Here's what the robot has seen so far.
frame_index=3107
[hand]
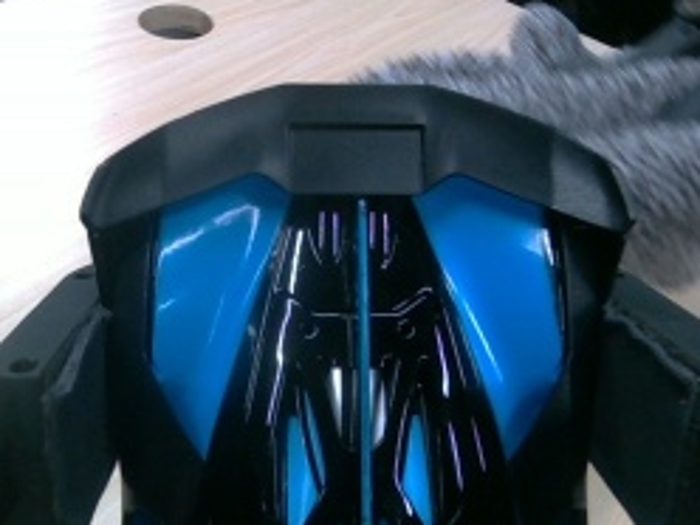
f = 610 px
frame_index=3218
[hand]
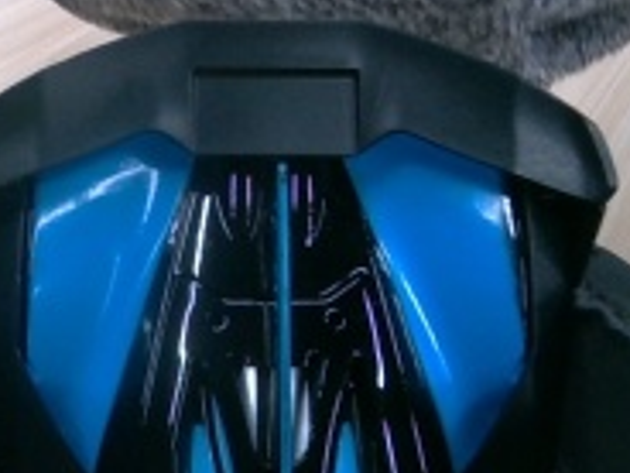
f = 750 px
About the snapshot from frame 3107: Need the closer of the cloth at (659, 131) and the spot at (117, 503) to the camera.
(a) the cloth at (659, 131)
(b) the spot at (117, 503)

a

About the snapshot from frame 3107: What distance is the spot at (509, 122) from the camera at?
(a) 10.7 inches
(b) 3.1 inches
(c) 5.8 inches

b

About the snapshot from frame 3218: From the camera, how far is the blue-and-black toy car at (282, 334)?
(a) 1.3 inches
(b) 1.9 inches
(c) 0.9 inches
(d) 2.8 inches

d

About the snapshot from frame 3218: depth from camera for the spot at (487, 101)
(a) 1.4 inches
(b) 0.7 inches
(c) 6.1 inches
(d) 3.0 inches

d

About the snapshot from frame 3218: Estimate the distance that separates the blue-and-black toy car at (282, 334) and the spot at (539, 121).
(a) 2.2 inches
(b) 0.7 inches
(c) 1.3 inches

c

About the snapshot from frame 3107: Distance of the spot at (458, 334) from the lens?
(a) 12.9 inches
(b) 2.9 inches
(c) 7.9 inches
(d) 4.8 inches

b

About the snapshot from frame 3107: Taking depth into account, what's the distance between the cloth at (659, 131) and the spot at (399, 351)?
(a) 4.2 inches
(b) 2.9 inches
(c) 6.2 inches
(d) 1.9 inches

a

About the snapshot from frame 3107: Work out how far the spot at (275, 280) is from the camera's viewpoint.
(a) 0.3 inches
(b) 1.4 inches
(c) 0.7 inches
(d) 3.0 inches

d

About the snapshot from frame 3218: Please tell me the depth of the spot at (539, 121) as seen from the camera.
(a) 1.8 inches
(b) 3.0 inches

b

